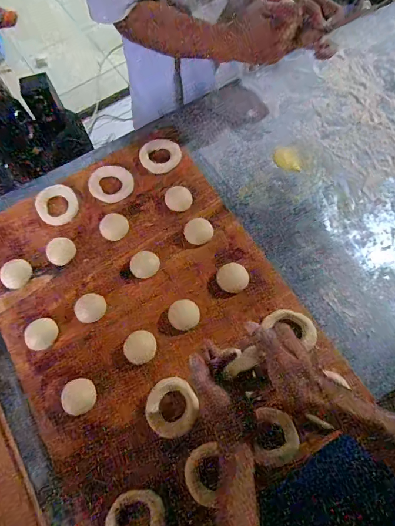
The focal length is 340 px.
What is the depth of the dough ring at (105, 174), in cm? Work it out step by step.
Endpoints: (87, 184), (134, 184)
Real size: about 8.4 cm
Size in the image = 134 - 87 = 47 px
Depth = focal length * real size / size in the image = 340 * 8.4 / 47 = 60.8 cm
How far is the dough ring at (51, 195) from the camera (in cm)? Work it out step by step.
Endpoints: (34, 204), (78, 204)
Real size: about 7.8 cm
Size in the image = 78 - 34 = 44 px
Depth = focal length * real size / size in the image = 340 * 7.8 / 44 = 60.3 cm
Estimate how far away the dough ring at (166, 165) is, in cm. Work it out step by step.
Endpoints: (138, 156), (182, 156)
Real size: about 8.1 cm
Size in the image = 182 - 138 = 44 px
Depth = focal length * real size / size in the image = 340 * 8.1 / 44 = 62.6 cm
